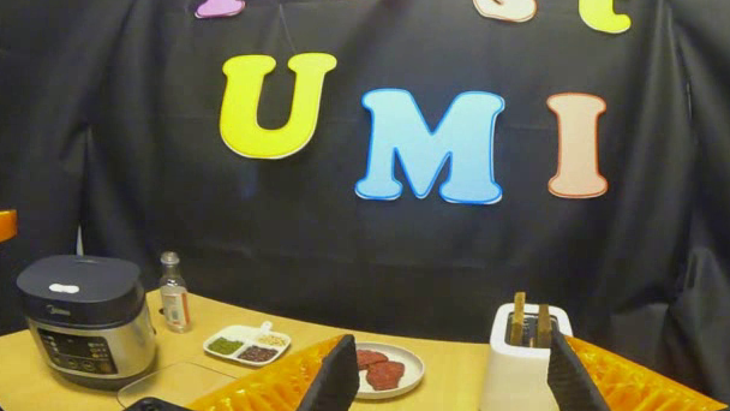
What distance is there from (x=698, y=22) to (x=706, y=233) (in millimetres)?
650

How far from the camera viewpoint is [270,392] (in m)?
0.103

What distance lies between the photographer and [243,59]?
96.3cm

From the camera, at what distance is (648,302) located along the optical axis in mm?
754

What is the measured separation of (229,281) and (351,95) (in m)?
0.658

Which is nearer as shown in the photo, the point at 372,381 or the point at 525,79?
the point at 372,381

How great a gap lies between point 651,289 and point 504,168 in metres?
0.525

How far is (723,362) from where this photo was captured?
1.651 feet

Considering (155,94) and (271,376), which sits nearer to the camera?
(271,376)

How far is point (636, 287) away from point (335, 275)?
2.523 ft

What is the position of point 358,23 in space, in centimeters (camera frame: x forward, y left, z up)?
(93.4, 4.1, 54.7)

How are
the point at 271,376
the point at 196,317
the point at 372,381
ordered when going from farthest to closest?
the point at 196,317 > the point at 372,381 > the point at 271,376

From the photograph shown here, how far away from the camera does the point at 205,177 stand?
1.008 metres

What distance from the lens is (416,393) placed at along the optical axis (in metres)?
0.577

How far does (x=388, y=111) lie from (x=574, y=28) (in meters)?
0.569

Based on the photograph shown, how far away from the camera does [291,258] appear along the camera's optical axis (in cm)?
98.9

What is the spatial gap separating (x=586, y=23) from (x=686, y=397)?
108.7 centimetres

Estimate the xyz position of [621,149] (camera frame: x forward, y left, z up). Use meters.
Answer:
(0.800, -0.635, 0.154)

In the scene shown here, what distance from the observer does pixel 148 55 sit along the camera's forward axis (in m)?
0.997

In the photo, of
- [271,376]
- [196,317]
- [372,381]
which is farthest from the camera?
[196,317]

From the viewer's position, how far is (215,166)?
1.002 meters

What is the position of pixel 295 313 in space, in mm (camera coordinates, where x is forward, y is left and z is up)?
(996, 196, -325)

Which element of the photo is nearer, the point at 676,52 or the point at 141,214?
the point at 676,52
